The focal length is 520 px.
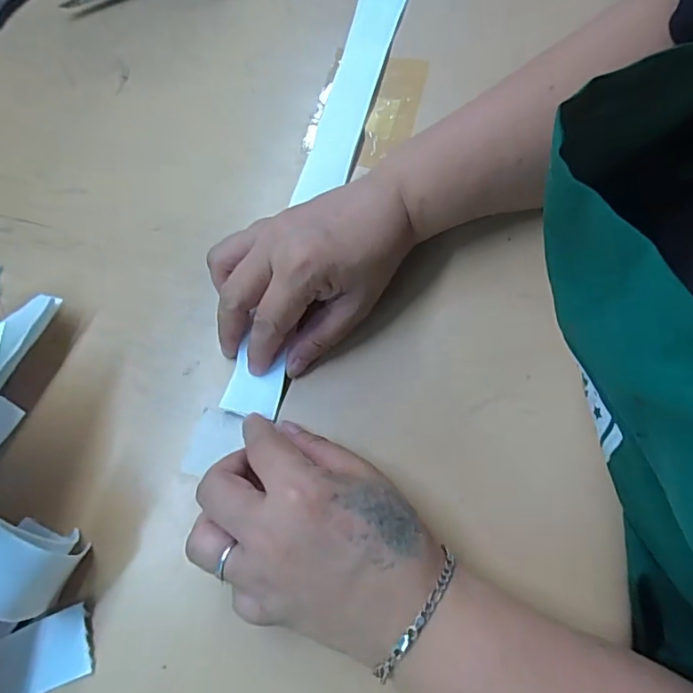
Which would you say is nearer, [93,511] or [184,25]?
[93,511]

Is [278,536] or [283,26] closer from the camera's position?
[278,536]

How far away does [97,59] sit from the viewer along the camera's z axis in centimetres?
40.6

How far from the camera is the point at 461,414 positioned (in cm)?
27.6

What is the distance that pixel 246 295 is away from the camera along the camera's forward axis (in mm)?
265

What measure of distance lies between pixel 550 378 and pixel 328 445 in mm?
122

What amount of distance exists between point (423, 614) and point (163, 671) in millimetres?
131

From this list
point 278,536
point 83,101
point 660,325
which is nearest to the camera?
point 660,325

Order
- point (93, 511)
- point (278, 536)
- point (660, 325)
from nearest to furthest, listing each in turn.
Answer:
point (660, 325)
point (278, 536)
point (93, 511)

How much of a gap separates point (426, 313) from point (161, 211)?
0.19 meters

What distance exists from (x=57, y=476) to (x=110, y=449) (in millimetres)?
30

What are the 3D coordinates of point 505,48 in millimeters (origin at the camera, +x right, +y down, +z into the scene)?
(125, -235, 392)

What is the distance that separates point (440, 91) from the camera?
14.52 inches

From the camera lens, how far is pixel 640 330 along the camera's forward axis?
162mm

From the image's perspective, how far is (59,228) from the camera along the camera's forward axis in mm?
349

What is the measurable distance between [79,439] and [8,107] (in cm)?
27.1

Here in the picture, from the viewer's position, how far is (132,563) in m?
0.27

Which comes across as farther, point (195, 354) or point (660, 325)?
point (195, 354)

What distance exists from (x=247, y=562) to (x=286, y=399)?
3.58 inches

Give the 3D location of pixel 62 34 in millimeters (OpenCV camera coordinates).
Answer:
(-228, -252, 415)

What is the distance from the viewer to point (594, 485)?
0.830ft

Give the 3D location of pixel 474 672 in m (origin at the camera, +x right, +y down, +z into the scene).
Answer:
(0.048, 0.121, 0.197)

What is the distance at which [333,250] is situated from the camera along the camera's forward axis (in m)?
0.25
